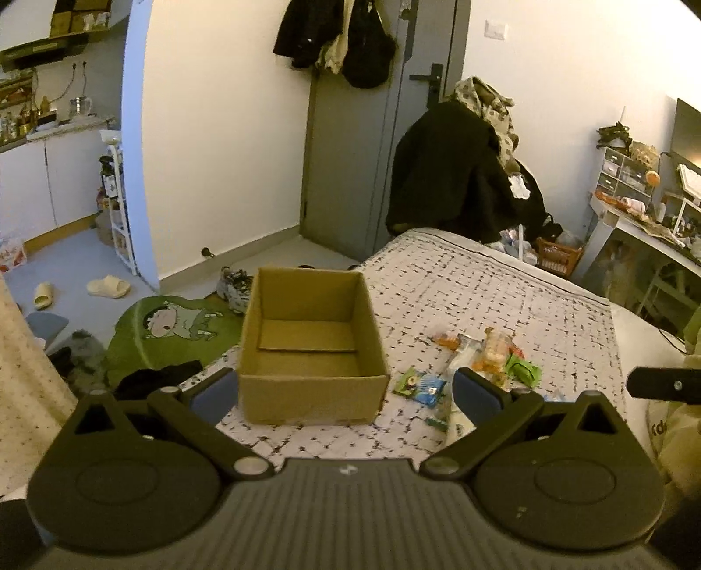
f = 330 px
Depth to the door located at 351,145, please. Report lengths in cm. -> 143.9 cm
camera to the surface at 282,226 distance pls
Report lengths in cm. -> 169.0 cm
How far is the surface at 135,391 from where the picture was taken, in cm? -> 69.5 cm
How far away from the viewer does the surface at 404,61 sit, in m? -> 1.113 m
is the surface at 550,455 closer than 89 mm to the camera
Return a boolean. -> True
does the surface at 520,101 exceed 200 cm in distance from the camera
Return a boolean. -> False
